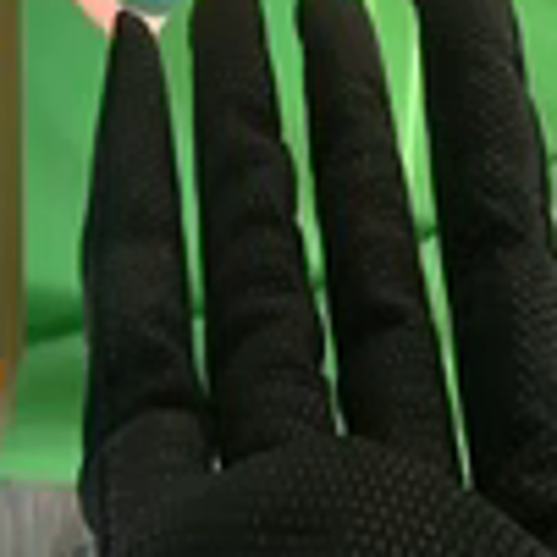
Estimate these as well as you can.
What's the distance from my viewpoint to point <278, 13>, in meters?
Estimated at 1.425 meters.
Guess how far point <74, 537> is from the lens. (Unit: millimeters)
That's 3392 millimeters.
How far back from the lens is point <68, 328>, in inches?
Approximately 61.5 inches.
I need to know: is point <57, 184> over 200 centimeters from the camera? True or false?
false
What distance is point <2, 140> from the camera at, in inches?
About 18.7 inches from the camera.
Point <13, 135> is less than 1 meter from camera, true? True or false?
true
